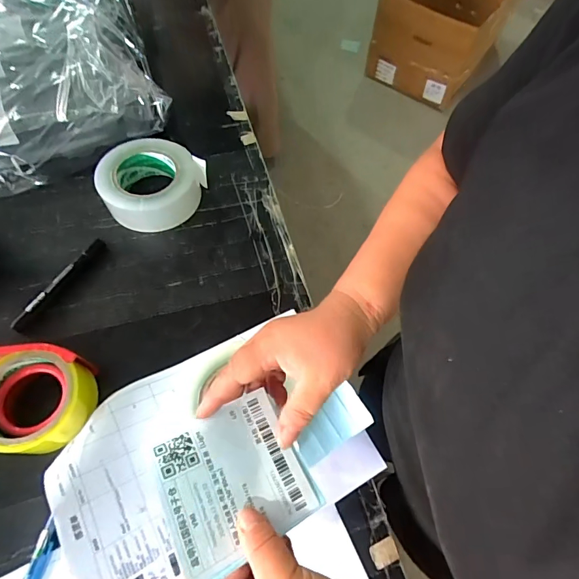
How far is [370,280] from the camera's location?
319mm

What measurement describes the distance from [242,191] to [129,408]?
13.00 inches

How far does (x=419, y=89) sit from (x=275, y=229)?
200.8cm

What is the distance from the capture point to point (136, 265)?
527mm

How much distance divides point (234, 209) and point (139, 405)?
289 millimetres

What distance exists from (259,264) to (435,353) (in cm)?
33.8

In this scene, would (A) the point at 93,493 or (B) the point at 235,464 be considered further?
(A) the point at 93,493

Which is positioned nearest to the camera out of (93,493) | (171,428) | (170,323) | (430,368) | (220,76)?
(430,368)

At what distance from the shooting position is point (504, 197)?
0.683 ft

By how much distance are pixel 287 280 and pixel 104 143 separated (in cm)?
35.7

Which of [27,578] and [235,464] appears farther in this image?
[27,578]

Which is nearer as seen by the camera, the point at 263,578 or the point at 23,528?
the point at 263,578

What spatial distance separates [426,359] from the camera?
0.235 metres

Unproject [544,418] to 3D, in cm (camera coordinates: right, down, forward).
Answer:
(11.4, 5.8, 16.8)

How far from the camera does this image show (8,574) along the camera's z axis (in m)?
0.383

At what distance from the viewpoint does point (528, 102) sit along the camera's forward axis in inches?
7.54

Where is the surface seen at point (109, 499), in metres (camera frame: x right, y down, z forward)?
(-0.164, 0.193, 0.381)

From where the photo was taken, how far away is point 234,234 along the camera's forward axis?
1.822 feet

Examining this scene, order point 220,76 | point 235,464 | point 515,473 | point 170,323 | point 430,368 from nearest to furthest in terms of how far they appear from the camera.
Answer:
point 515,473 → point 430,368 → point 235,464 → point 170,323 → point 220,76

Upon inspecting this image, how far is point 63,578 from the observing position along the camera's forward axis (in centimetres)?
38.0

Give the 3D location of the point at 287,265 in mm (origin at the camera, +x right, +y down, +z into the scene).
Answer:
(-1, -33, 535)

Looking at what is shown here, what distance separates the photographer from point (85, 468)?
0.381 m

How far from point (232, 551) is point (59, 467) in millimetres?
205
